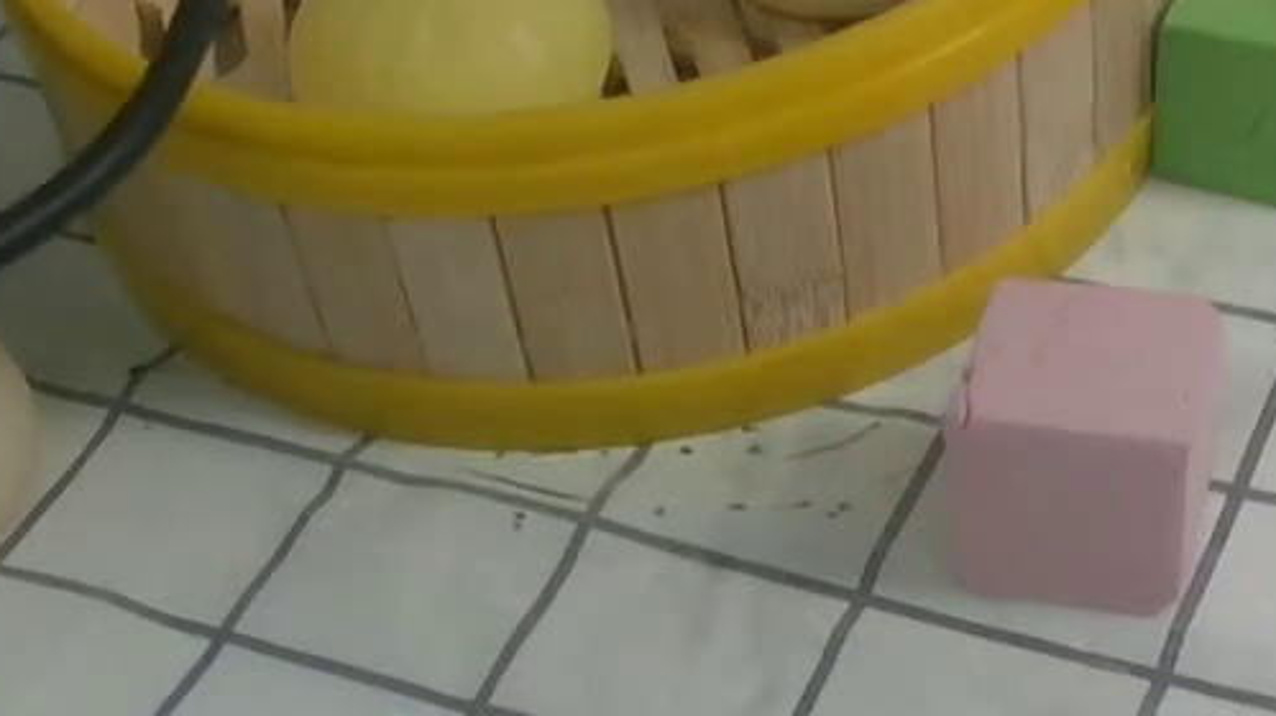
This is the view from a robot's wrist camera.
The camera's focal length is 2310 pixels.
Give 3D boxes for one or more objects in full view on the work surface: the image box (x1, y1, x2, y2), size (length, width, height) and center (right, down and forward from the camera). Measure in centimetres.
1. pink block: [944, 281, 1222, 614]; [3.5, 3.4, 3.6]; [6.8, 1.6, 34.9] cm

